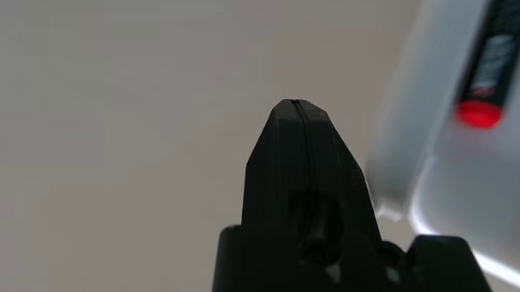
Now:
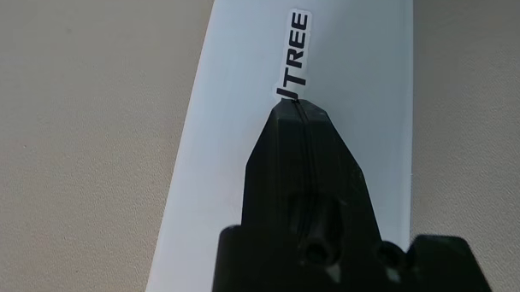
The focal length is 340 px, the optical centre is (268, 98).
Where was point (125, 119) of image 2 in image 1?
[370, 35]
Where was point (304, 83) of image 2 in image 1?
out of view
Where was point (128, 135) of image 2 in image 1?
[373, 49]
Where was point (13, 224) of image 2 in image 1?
[257, 103]
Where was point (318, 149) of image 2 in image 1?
on the gripper
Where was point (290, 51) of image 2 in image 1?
out of view
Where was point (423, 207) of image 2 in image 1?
out of view
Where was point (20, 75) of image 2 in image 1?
out of view
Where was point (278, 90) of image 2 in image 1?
out of view
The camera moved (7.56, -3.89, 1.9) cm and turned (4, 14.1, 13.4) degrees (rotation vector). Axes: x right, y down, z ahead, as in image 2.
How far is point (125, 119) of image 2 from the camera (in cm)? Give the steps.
Match in image 1: (370, 35)
Lens distortion: small
Corrected for the turn = (370, 35) rotated by (-4, -14.1, -13.4) degrees = (270, 50)
Parallax in x = 270 - 125 = 145 px
Pixels from centre = 270 - 268 = 2 px
Depth = (focal length * move right - pixels from centre * move ahead) / parallax = (340 * 7.56 - 2 * 1.9) / 145 = (2570.4 - 3.8) / 145 = 2566.6 / 145 = 17.7 cm
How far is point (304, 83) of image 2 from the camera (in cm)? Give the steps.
Match in image 1: out of view, so can't triangulate
Estimated depth: about 12.8 cm
